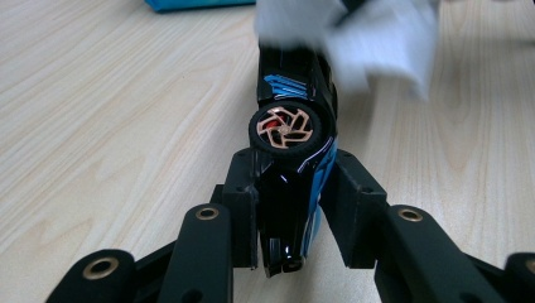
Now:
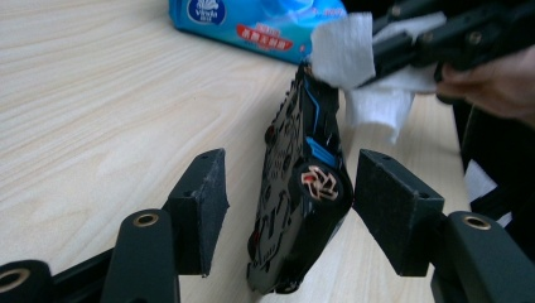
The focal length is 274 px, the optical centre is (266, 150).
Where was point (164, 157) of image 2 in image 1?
[158, 147]
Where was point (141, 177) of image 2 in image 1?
[137, 173]
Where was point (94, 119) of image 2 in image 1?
[87, 130]
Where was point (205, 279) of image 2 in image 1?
hidden
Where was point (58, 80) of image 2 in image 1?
[53, 103]
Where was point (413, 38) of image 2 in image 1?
out of view
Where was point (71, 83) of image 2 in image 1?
[64, 103]
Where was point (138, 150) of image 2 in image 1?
[131, 148]
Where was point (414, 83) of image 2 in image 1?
out of view
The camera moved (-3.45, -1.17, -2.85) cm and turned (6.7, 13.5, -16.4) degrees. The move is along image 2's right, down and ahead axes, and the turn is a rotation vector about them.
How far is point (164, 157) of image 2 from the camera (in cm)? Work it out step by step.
Match in image 1: (158, 147)
Lens distortion: small
With the camera's turn undone = (158, 147) rotated by (-6.7, -13.5, 16.4) degrees = (77, 136)
Shift in x = 77 - 164 = -87 px
Pixels from centre = 77 - 266 = -189 px
Depth = (focal length × move right - pixels from centre × move ahead) / shift = (274 × (-3.45) - (-189) × (-2.85)) / (-87) = (-945.3 - 538.65) / (-87) = -1483.95 / (-87) = 17.1 cm
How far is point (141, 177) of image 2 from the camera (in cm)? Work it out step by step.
Match in image 1: (137, 173)
Lens distortion: small
With the camera's turn undone = (137, 173) rotated by (-6.7, -13.5, 16.4) degrees = (39, 157)
Shift in x = 39 - 141 = -102 px
Pixels from centre = 39 - 266 = -227 px
Depth = (focal length × move right - pixels from centre × move ahead) / shift = (274 × (-3.45) - (-227) × (-2.85)) / (-102) = (-945.3 - 646.95) / (-102) = -1592.25 / (-102) = 15.6 cm
